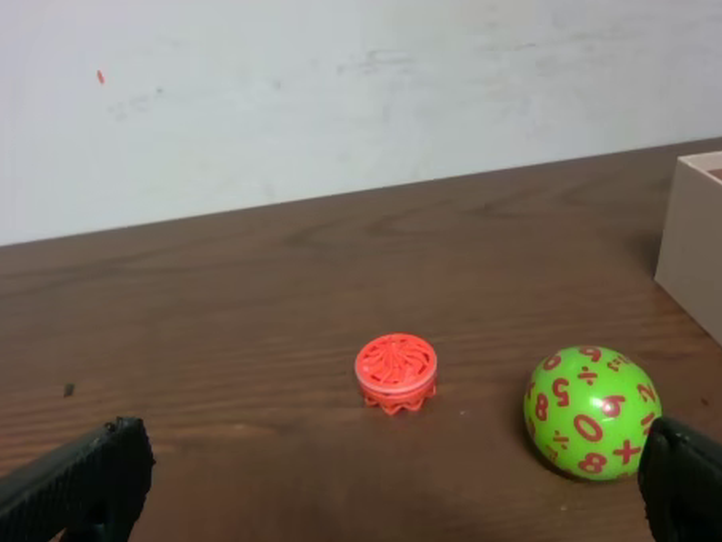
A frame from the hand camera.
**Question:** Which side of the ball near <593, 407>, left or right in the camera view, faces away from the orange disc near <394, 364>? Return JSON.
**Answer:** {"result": "right"}

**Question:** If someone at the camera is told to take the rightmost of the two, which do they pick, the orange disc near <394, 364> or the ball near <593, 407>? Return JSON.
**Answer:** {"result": "the ball"}

